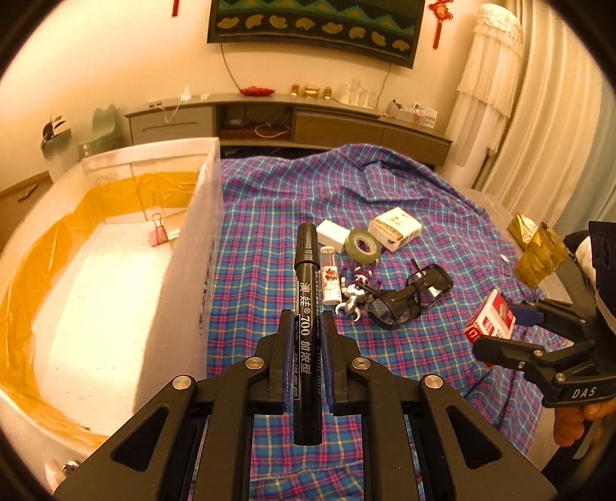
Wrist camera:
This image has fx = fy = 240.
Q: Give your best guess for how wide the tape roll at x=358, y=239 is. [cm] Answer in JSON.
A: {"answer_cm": 4.7}
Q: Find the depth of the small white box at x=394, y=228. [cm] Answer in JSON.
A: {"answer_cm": 31.4}
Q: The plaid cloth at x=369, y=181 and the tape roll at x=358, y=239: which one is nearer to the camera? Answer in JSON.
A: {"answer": "tape roll"}
